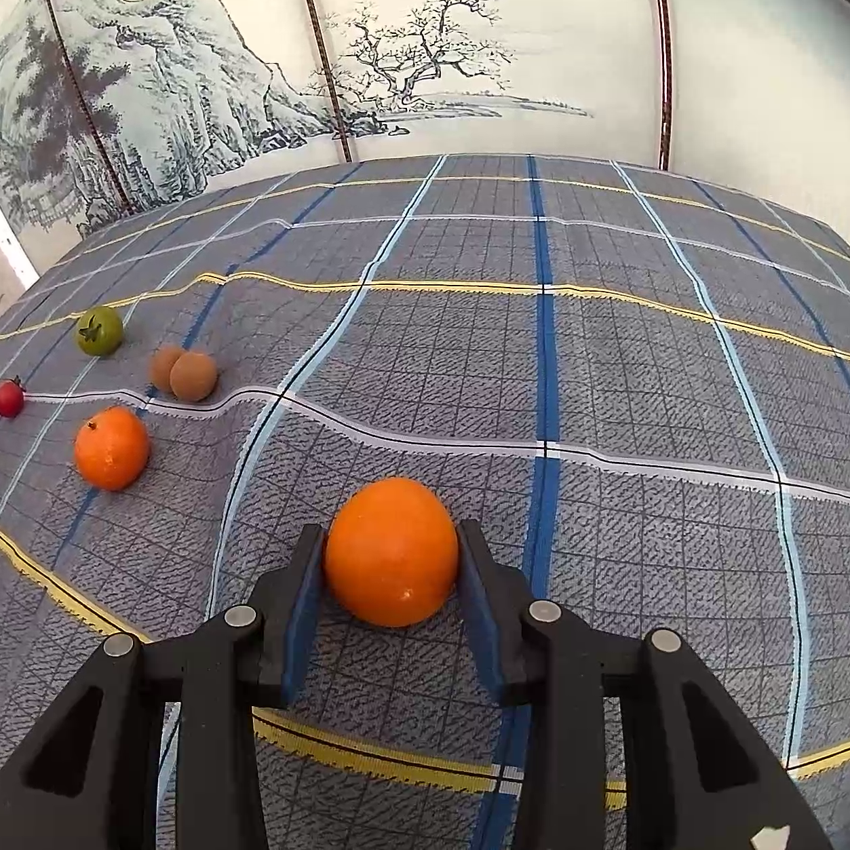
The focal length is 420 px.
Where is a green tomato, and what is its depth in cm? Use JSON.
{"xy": [101, 330], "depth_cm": 23.7}
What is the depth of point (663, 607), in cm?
9.8
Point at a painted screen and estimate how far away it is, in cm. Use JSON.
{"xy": [253, 90], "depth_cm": 48.5}
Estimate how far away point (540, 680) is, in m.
0.061
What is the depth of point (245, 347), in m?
0.189
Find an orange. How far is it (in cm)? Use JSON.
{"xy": [391, 552], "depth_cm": 9.7}
